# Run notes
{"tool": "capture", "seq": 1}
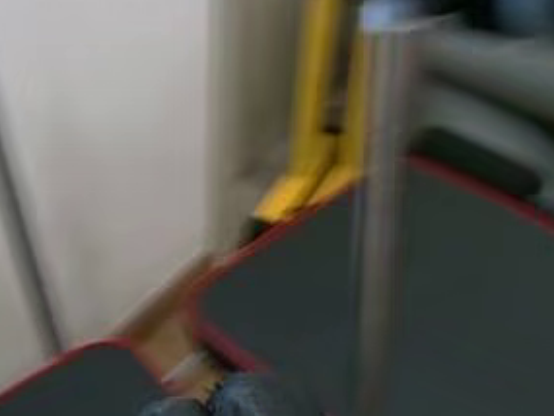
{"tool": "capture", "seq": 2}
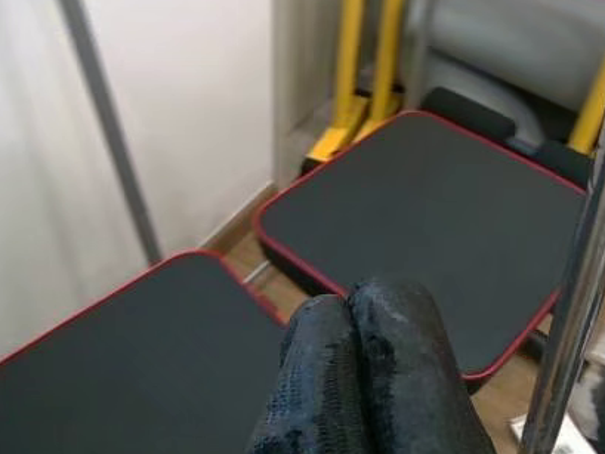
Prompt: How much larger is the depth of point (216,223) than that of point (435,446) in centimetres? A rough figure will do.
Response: 107

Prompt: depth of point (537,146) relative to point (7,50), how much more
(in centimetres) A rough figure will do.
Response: 18

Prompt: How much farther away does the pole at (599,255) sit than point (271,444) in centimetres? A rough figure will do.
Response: 18

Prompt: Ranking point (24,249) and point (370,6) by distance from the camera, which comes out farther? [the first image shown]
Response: point (24,249)

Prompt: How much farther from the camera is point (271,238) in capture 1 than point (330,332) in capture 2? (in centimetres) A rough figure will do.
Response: 60

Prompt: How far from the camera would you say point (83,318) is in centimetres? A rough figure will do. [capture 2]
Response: 51

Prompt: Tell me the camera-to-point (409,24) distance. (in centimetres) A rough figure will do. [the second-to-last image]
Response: 35

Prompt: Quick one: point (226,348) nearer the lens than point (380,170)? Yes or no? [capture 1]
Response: No.

